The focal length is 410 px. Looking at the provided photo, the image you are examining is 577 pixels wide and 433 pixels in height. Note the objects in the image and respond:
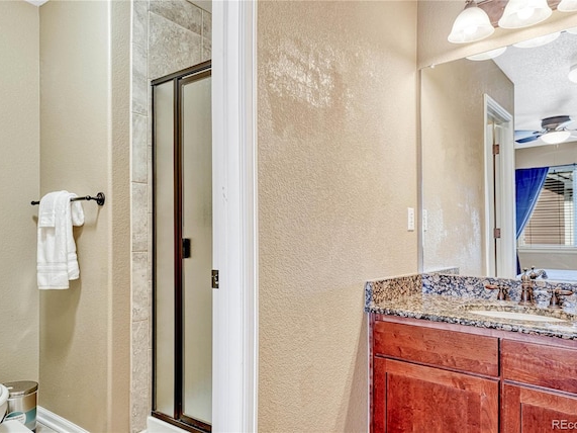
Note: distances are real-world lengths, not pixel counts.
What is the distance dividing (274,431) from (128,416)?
112 centimetres

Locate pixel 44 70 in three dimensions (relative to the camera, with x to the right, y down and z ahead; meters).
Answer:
(-1.40, -0.84, 2.39)

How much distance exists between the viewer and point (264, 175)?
1.29 m

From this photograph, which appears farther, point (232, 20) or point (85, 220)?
point (85, 220)

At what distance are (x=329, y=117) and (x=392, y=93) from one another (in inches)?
21.5

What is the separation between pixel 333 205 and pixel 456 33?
1.12m

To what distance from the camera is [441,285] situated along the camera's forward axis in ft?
6.76

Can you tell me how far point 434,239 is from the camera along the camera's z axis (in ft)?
6.91

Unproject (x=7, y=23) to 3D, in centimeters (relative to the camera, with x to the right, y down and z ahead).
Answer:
(-155, -106, 229)

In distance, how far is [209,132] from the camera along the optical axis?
2111mm

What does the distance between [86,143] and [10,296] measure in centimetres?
98

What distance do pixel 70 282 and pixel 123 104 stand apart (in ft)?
3.22

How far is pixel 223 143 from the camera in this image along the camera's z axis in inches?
49.4

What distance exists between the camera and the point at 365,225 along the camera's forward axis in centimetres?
172

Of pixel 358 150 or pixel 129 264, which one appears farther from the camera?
pixel 129 264

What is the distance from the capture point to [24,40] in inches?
93.0

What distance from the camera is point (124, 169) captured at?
2084 millimetres

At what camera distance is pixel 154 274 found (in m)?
2.20

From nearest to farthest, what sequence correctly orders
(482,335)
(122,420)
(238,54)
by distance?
(238,54), (482,335), (122,420)

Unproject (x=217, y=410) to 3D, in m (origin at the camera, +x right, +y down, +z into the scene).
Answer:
(-0.22, 0.59, 1.26)

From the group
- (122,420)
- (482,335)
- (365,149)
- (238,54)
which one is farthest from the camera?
(122,420)

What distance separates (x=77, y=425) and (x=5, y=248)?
1.02 m
